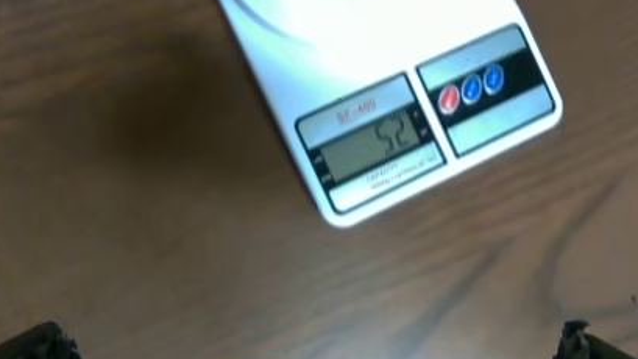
how far is it the surface at (173, 25) to the surface at (325, 106)
Answer in a sentence.
=> The real-world distance between the surface at (173, 25) and the surface at (325, 106) is approximately 0.103 m.
At what distance from the camera does the surface at (173, 25) appear? Answer in a sentence.
=> The estimated depth of the surface at (173, 25) from the camera is 0.292 m.
Range to the surface at (496, 75)? Answer in a sentence.
=> The surface at (496, 75) appears at a camera distance of 0.282 m.
Give me the depth of the surface at (325, 106). Answer in a sentence.
=> Relative to the camera, the surface at (325, 106) sits at a depth of 0.268 m.
The surface at (139, 283) is how far from the camera? Answer in a sentence.
=> The depth at the surface at (139, 283) is 0.267 m.
